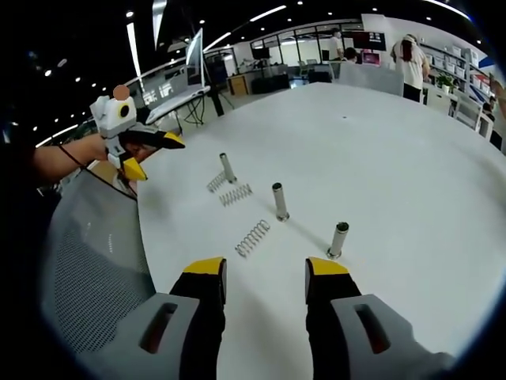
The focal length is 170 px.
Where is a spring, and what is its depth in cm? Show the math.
Location: (239, 193)
Opposite edges: (221, 201), (250, 188)
Size in the image = √((250 - 221)² + (201 - 188)²) = 32 px
Actual size ≈ 5.2 cm
Distance = focal length · actual size / size in the image = 170 · 5.2 / 32 = 27.6 cm
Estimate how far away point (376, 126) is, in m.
0.36
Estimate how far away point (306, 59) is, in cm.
414.4
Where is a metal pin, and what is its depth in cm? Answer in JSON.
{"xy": [281, 214], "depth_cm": 21.1}
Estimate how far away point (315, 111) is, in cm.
50.0
